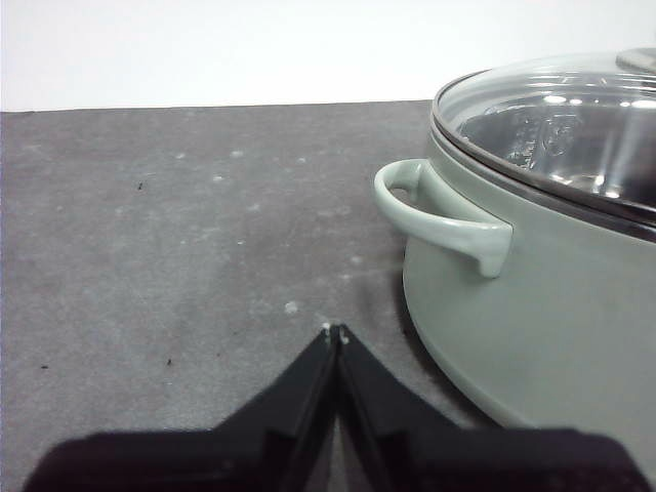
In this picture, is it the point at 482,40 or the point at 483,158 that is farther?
the point at 482,40

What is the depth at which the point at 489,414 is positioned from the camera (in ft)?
0.763

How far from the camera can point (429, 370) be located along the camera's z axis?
0.281 m

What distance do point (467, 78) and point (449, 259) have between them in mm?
139

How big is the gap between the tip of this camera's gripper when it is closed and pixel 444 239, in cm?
7.3

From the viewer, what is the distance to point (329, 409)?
4.31 inches

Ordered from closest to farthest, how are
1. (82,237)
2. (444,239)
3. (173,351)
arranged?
(444,239)
(173,351)
(82,237)

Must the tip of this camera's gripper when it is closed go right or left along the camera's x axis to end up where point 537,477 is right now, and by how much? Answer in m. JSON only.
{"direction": "right", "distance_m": 0.023}

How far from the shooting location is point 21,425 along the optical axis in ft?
0.808

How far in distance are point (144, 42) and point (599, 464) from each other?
0.760 metres

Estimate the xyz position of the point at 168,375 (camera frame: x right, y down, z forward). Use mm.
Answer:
(-99, 76, 276)

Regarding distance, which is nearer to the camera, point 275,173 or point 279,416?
point 279,416

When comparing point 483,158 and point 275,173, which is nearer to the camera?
point 483,158

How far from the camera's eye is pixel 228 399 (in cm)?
26.2

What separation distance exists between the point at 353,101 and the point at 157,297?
0.526 m

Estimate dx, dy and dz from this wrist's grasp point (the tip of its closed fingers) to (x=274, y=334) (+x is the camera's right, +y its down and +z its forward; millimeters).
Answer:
(-40, 31, 173)

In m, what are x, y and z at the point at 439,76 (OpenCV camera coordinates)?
(0.167, -0.275, 0.753)

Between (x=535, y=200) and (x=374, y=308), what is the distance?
0.174 metres

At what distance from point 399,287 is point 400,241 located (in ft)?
0.210

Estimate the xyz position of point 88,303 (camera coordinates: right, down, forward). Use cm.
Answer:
(-17.4, 4.0, 32.9)

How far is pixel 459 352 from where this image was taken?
235 mm

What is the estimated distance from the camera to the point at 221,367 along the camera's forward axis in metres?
0.281

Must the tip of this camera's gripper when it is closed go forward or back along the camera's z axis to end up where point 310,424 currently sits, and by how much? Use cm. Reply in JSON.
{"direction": "back", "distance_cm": 4.8}

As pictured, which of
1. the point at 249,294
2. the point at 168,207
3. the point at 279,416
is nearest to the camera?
the point at 279,416

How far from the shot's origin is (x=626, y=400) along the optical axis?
174 millimetres

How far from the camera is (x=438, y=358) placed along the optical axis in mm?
258

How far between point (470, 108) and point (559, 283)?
0.492 feet
